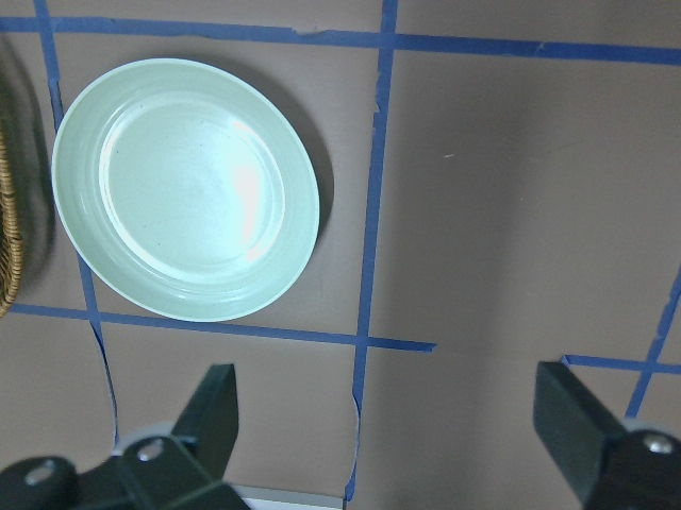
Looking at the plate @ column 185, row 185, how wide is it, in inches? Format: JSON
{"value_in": 7.7}
